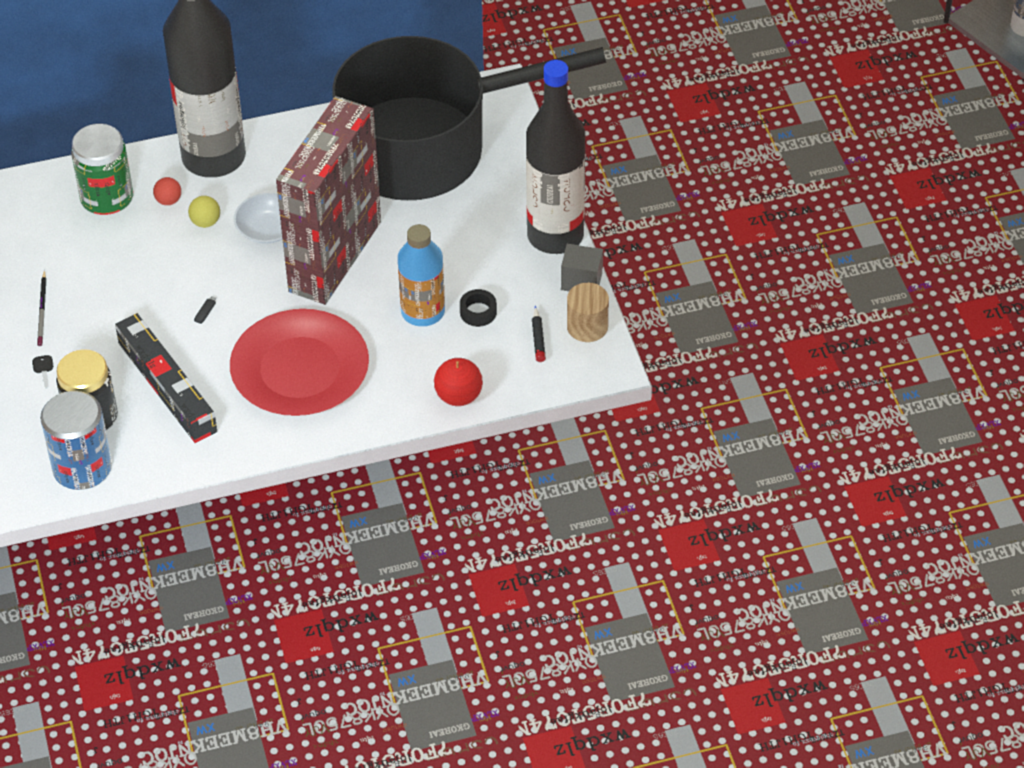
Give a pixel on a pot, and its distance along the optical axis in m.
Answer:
(429, 109), 3.813 m

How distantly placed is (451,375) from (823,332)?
1.305 metres

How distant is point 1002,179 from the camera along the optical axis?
4.823m

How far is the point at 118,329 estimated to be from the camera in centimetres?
352.2

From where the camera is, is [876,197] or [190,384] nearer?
[190,384]

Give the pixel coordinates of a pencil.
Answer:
(41, 310)

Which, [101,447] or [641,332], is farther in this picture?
[641,332]

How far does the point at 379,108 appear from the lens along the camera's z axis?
12.518ft

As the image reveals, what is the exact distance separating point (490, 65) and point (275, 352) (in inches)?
62.73

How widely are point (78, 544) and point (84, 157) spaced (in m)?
0.920

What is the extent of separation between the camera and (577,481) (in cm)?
441.4

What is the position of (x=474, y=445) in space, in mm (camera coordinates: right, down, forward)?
(-60, 99, 4463)

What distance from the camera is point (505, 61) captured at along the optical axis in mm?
5023

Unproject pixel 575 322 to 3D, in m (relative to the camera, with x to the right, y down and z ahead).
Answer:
(0.081, -0.078, 3.527)

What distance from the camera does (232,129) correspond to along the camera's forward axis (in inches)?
145.38

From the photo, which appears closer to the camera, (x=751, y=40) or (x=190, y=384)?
(x=190, y=384)

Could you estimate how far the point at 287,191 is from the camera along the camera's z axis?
3452 millimetres

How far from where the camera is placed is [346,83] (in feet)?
12.265

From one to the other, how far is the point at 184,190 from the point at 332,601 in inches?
32.41
